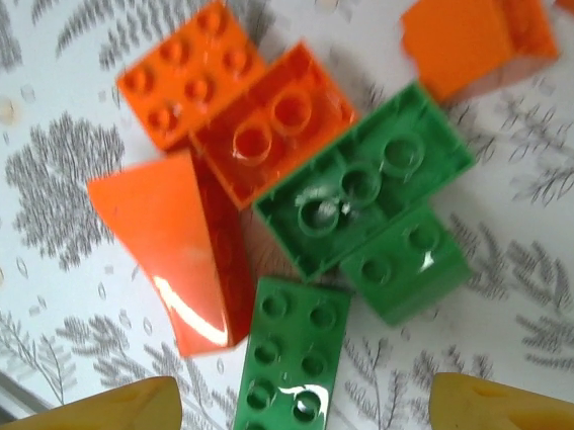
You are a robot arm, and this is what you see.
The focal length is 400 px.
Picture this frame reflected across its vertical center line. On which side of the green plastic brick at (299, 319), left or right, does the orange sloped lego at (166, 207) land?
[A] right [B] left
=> A
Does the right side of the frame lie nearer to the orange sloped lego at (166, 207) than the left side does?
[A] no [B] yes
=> A
